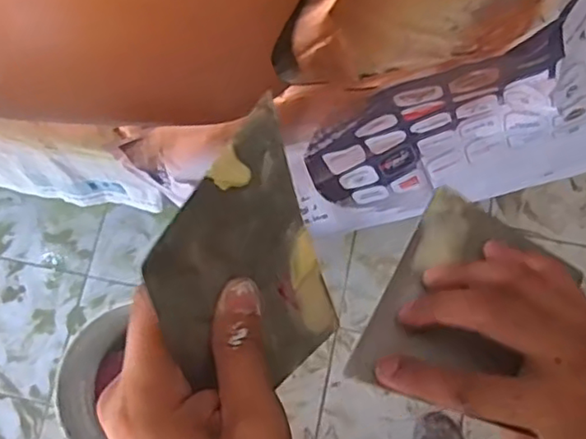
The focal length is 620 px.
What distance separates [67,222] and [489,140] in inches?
42.08

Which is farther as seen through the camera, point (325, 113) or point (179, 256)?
point (325, 113)

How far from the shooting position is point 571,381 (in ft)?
0.907

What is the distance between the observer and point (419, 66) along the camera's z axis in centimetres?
70.6

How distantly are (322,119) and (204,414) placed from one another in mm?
612

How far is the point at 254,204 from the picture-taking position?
272 millimetres

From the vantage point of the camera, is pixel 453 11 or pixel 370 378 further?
pixel 453 11

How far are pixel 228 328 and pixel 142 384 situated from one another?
0.043 meters

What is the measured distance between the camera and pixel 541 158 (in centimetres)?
110.9

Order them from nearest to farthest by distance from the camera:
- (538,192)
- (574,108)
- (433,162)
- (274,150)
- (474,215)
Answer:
(274,150) < (474,215) < (574,108) < (433,162) < (538,192)

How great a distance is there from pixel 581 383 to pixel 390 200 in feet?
2.888

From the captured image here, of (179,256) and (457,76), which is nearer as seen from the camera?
(179,256)

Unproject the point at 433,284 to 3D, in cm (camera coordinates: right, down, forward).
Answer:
(7.6, 3.5, 33.3)

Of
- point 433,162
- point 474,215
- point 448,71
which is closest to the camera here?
point 474,215

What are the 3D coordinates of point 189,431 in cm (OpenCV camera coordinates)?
(-3.9, 8.0, 23.4)

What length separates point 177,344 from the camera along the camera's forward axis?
0.797ft

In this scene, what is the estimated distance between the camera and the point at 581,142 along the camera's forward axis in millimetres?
1074

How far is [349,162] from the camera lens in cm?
99.8

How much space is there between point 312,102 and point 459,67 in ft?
0.603

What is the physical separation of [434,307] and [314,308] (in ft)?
0.202

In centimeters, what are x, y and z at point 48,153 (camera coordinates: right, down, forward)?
(-38.2, -10.3, 96.4)

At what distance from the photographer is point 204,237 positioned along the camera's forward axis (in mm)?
245

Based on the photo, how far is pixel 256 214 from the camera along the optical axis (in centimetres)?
27.4
